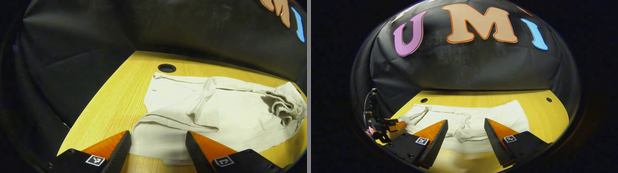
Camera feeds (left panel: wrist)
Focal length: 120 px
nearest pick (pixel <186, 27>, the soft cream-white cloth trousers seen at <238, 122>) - the soft cream-white cloth trousers seen at <238, 122>
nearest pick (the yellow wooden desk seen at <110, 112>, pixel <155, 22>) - the yellow wooden desk seen at <110, 112>
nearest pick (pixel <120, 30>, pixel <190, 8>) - pixel <190, 8>
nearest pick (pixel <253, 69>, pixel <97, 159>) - pixel <97, 159>
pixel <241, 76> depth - 27.7 cm
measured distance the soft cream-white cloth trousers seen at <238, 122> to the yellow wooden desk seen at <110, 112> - 21.9 cm
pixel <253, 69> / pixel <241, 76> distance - 12.1 cm
